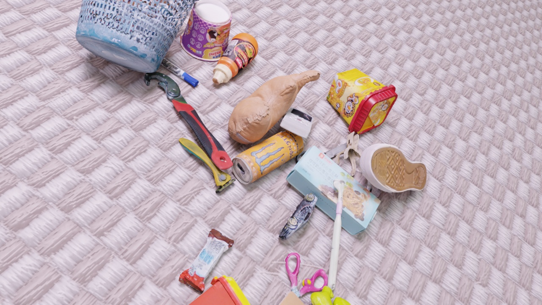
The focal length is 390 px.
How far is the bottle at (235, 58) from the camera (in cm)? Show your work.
Edges: (249, 34), (217, 84)
Physical size ≈ 13.2 cm
Size in the image = √((249 − 217)² + (84 − 34)²) = 59 px
Depth = focal length × physical size / size in the image = 390 × 13.2 / 59 = 87.3 cm
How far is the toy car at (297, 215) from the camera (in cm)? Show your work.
Edges: (313, 194), (284, 239)
Physical size ≈ 9.7 cm
Size in the image = √((313 − 284)² + (239 − 194)²) = 54 px
Depth = focal length × physical size / size in the image = 390 × 9.7 / 54 = 70.1 cm
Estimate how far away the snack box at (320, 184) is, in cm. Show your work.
Edges: (297, 161), (370, 221)
Physical size ≈ 18.0 cm
Size in the image = √((370 − 297)² + (221 − 161)²) = 94 px
Depth = focal length × physical size / size in the image = 390 × 18.0 / 94 = 74.7 cm
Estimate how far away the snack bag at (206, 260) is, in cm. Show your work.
Edges: (222, 234), (189, 286)
Physical size ≈ 9.6 cm
Size in the image = √((222 − 189)² + (286 − 234)²) = 62 px
Depth = focal length × physical size / size in the image = 390 × 9.6 / 62 = 60.4 cm
